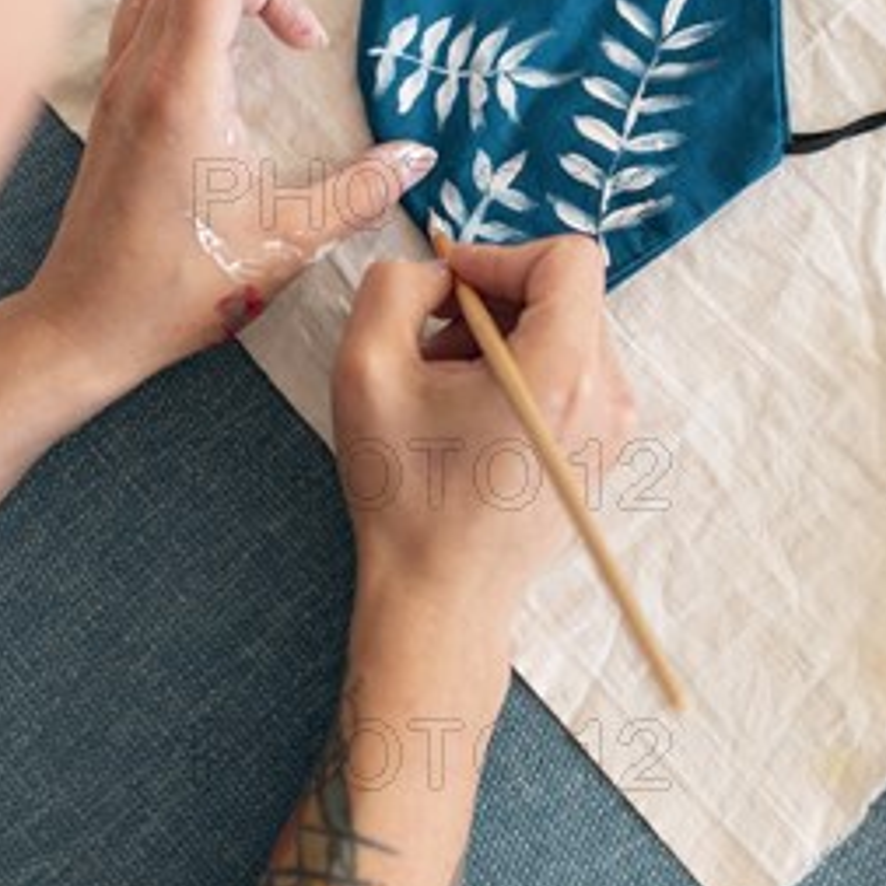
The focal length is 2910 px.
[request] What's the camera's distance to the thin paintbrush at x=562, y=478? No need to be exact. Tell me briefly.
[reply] Roughly 86 cm.
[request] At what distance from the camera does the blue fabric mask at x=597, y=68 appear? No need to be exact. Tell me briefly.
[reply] Approximately 97 cm.
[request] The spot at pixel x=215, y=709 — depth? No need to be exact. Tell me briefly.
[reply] About 93 cm.
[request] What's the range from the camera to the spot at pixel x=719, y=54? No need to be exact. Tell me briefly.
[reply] 95 cm.
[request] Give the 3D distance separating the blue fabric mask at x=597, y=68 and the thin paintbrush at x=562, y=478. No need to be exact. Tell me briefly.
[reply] About 16 cm apart.
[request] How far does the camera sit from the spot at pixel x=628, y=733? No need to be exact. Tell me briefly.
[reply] 91 cm or so.
